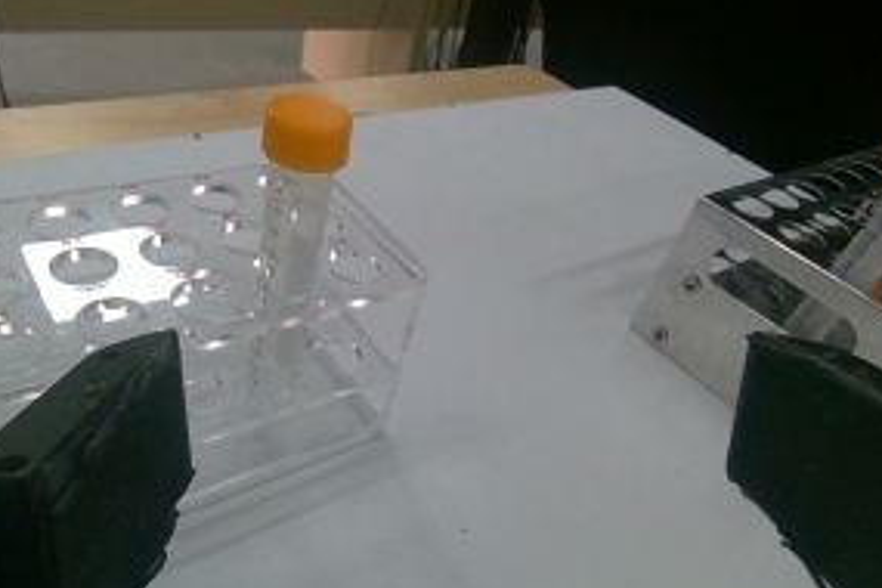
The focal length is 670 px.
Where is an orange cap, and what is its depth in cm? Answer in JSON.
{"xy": [311, 122], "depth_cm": 15.5}
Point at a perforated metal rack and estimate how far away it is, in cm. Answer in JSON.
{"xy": [769, 227], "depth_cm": 27.4}
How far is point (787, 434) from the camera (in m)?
0.088
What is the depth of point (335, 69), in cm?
208.1
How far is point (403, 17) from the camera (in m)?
1.711
